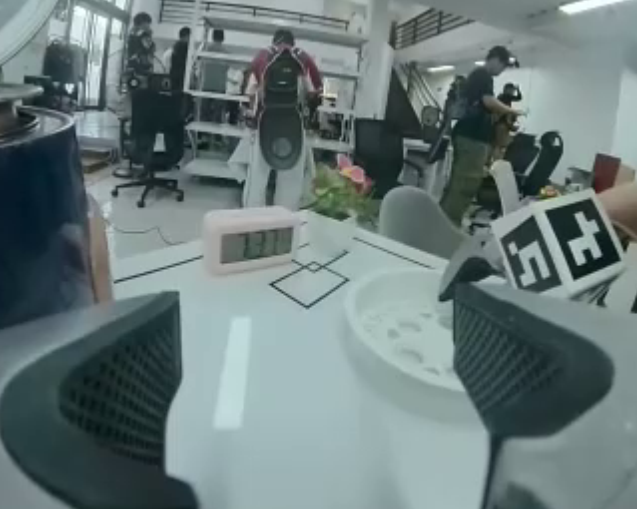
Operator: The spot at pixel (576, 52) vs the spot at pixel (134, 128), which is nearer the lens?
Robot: Closer: the spot at pixel (134, 128)
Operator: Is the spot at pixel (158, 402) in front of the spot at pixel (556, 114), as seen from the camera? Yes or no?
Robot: yes
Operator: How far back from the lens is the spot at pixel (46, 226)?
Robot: Its depth is about 0.4 ft.
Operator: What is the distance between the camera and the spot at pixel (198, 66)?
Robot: 8.8 ft.
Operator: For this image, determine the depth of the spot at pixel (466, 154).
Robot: I'd say 7.8 ft.
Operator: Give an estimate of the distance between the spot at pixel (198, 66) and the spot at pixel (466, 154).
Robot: Roughly 9.6 ft in a straight line.
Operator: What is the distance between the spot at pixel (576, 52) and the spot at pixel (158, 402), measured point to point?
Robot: Roughly 20.8 ft.
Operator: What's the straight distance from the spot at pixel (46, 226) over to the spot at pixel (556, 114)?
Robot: Somewhere around 19.9 ft.
